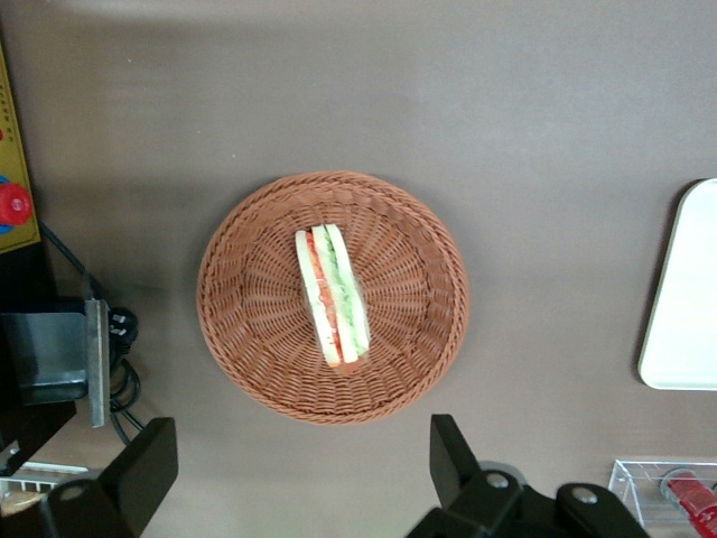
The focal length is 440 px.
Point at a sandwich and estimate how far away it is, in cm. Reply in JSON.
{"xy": [337, 305], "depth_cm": 41.8}
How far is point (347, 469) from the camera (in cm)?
60.2
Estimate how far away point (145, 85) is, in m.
0.450
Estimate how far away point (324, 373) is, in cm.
53.9
